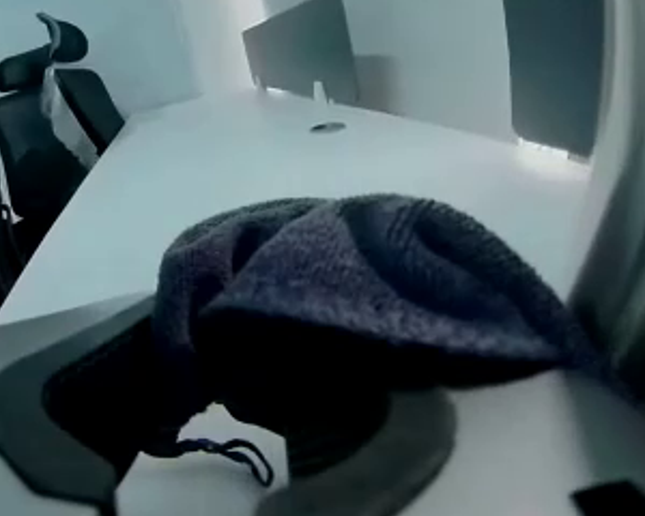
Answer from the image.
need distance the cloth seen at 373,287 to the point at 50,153 146.9 cm
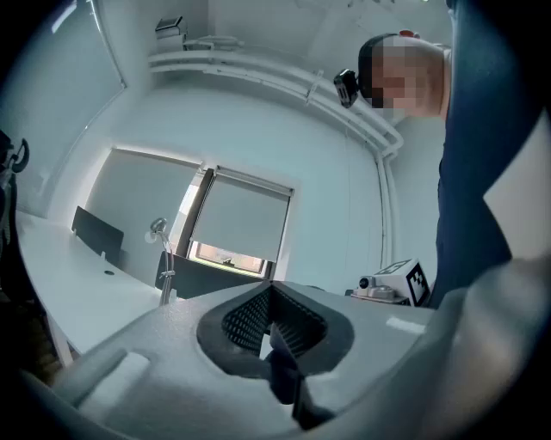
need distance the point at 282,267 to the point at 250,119 136.2 cm
